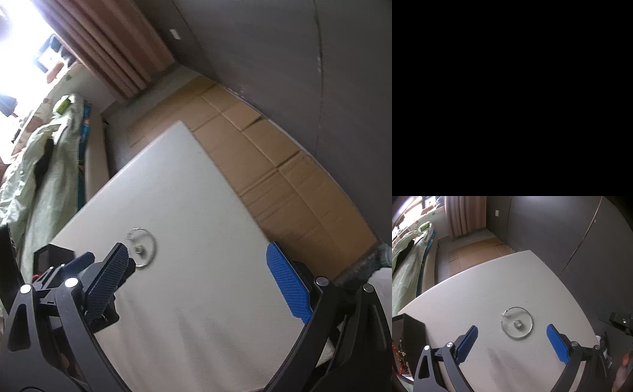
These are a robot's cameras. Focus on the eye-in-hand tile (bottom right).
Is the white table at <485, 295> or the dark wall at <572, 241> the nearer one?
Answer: the white table
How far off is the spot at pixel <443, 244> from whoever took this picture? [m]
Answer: around 0.931 m
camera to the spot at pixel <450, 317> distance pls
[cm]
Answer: around 13.0 cm
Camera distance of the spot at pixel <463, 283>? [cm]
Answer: around 16.2 cm
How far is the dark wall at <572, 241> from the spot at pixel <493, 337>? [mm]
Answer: around 566 mm
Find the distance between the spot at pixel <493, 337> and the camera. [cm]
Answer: around 12.8 cm
